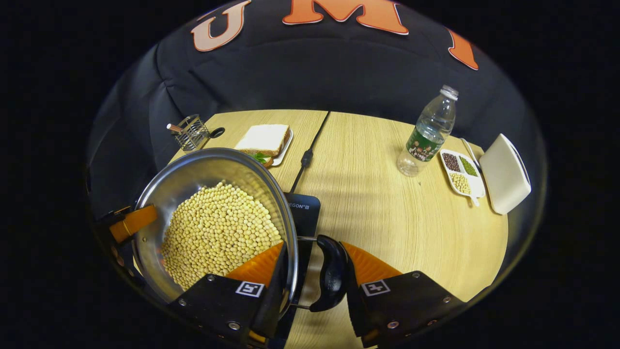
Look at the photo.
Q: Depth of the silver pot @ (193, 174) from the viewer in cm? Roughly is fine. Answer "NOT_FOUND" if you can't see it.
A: 18
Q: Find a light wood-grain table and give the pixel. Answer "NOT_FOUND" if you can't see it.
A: (388, 218)
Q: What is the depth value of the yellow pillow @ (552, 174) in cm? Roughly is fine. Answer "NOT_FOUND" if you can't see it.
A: NOT_FOUND
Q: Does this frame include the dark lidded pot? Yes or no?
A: No.
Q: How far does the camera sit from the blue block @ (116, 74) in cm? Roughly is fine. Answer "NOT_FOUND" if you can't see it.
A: NOT_FOUND
